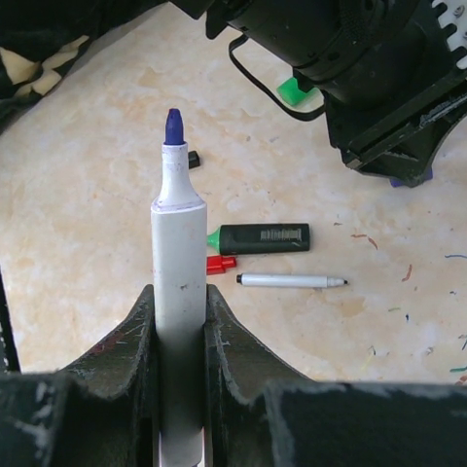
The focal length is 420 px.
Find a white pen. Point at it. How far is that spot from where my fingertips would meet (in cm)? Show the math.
Where the fingertips would meet: at (185, 294), depth: about 14.9 cm
White pen: at (249, 279), depth: about 33.8 cm
Forward = object depth - fingertip depth = 33.8 - 14.9 = 18.9 cm
Right of the fingertips: about 4.6 cm
Down from the fingertips: about 1.4 cm
Straight-line distance = sqrt(forward^2 + right^2 + down^2) = sqrt(18.9^2 + 4.6^2 + 1.4^2) = 19.5 cm
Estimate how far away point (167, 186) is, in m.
0.090
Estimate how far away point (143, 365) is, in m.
0.080
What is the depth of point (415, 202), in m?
0.329
